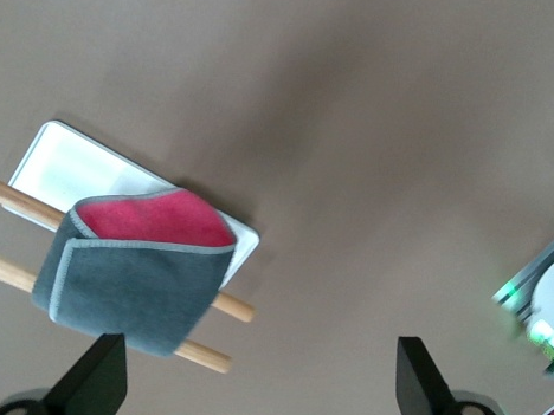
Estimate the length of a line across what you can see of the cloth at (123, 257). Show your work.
Real size ≈ 13.5 cm
Opposite edges: (57, 231), (215, 294)
Size in pixels = √((215 − 57)² + (294 − 231)²) = 170 px
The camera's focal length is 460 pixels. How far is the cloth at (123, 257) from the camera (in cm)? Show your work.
Depth = focal length × real size / size in pixels = 460 × 13.5 / 170 = 36.5 cm
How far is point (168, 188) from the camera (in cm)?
44.1
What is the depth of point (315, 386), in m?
0.610
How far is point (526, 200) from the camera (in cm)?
53.6
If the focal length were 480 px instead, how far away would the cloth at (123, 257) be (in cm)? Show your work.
Depth = focal length × real size / size in pixels = 480 × 13.5 / 170 = 38.1 cm
